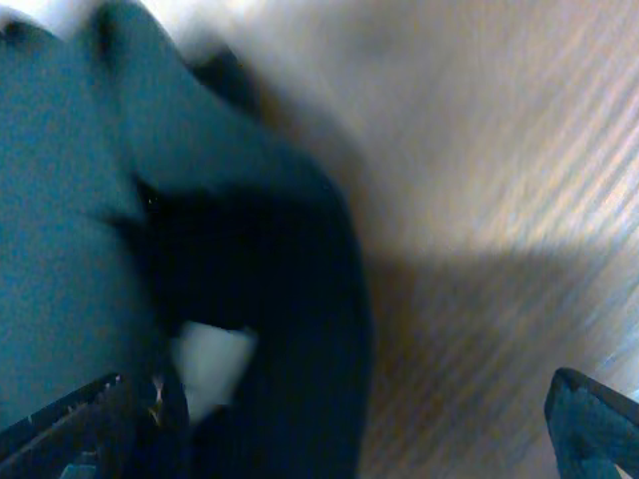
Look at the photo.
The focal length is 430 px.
end effector aim correction toward the garment @ 43,115 - left: 0.081 m; up: 0.051 m
the garment @ 43,115 forward offset from the gripper tips along the gripper's pointing direction - 0.053 m
